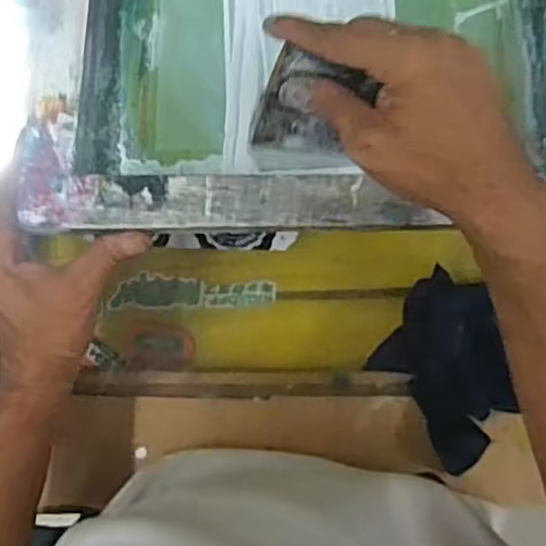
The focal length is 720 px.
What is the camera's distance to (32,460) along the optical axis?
0.43 metres

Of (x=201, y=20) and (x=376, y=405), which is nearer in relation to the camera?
(x=201, y=20)

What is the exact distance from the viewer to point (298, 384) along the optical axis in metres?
0.55

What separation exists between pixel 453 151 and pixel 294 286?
0.832 feet

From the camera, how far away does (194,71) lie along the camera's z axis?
17.90 inches

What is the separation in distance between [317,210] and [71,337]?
162mm

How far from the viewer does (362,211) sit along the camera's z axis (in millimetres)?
423

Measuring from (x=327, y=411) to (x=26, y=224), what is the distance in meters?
0.26

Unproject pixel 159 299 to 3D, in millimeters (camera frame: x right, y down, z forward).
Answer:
(-90, 19, 575)

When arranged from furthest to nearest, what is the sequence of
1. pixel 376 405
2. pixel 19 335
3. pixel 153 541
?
1. pixel 376 405
2. pixel 19 335
3. pixel 153 541

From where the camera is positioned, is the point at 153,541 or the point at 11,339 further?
the point at 11,339

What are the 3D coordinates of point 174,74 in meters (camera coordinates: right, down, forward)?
(-0.065, -0.130, 0.454)

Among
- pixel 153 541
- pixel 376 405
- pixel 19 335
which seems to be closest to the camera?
pixel 153 541

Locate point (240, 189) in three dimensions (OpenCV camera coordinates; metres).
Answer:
(-0.019, -0.049, 0.418)

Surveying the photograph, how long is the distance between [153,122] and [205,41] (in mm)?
65

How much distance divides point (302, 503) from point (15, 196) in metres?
0.23

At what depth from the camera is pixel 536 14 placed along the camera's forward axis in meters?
0.47

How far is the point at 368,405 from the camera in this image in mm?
551

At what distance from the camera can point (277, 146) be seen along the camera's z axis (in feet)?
1.38

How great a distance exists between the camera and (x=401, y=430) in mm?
549

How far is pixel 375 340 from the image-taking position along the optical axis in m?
0.55

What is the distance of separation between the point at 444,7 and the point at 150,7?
0.659 feet
